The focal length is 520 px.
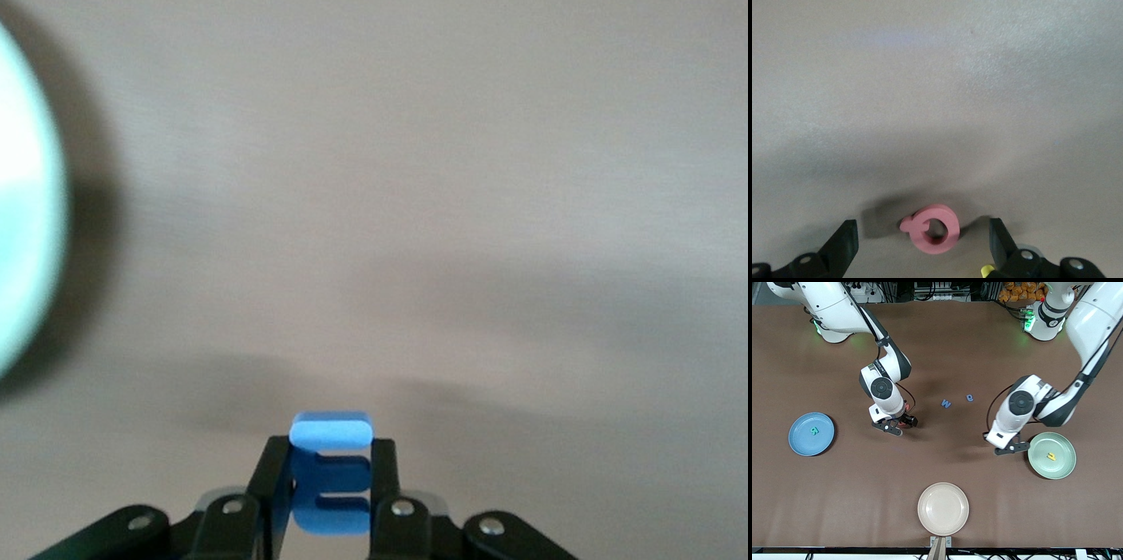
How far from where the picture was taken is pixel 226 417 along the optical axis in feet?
0.753

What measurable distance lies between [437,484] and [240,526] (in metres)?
0.144

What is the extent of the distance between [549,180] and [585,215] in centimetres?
2.1

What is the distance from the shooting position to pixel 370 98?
0.701ft

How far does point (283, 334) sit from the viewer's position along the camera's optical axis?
225 millimetres

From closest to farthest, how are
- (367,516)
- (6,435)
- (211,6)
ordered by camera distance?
(367,516)
(211,6)
(6,435)

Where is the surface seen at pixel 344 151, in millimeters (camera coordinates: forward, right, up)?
(216, -12, 53)

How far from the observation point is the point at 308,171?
0.217 meters

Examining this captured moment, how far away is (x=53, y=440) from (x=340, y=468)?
162 mm

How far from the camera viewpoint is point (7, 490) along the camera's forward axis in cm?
23.4

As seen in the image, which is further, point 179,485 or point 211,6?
point 179,485

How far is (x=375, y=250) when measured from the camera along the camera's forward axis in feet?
0.724

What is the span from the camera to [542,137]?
21.5 cm

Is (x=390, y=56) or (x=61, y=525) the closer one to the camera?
(x=390, y=56)

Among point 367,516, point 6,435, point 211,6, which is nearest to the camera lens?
point 367,516

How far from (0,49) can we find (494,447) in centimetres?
25.1

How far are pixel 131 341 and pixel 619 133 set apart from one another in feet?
0.741

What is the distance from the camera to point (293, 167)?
217mm

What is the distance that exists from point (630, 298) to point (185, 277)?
0.192m

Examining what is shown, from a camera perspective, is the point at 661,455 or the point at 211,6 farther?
the point at 661,455

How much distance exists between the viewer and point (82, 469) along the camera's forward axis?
23.3 cm

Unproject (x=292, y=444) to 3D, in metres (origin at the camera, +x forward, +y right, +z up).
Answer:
(0.149, -0.024, -0.048)

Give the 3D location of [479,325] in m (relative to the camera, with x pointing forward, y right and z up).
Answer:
(0.225, 0.045, -0.020)
